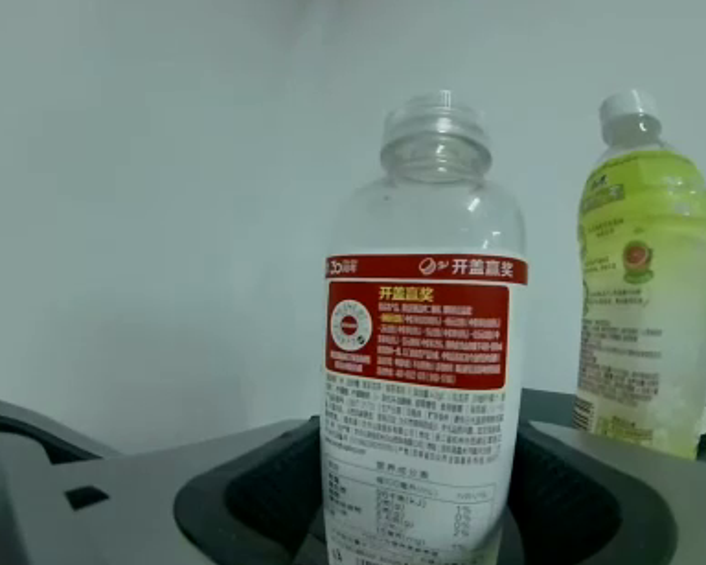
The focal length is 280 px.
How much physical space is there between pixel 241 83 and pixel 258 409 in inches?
36.55

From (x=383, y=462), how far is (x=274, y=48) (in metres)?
1.130

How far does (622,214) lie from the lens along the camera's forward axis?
0.237ft

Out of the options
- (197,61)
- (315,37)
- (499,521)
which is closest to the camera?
(499,521)

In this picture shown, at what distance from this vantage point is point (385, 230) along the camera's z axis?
71mm

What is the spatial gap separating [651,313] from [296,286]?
68.2 centimetres

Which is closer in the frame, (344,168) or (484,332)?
(484,332)

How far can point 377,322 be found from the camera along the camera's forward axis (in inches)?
2.67

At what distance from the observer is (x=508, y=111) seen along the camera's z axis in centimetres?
41.7

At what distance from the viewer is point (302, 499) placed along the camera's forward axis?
0.071 metres

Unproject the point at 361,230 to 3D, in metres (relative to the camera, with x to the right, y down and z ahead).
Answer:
(0.002, -0.014, 0.074)

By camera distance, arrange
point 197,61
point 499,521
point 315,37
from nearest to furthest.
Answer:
point 499,521 < point 197,61 < point 315,37

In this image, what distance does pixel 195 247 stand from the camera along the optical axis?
2.234 ft

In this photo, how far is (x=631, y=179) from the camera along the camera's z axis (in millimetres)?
69

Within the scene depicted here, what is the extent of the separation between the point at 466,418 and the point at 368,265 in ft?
0.145

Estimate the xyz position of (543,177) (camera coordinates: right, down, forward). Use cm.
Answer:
(30.7, -17.9, 37.3)

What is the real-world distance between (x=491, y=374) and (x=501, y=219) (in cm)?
3.8

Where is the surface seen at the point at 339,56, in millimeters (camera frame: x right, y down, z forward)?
(-72, -684, 724)

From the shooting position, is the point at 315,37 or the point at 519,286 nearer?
the point at 519,286

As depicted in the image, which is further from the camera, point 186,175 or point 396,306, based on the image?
point 186,175

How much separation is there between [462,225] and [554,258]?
1.338ft

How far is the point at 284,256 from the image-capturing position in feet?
2.411

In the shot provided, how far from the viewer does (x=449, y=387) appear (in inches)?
2.29
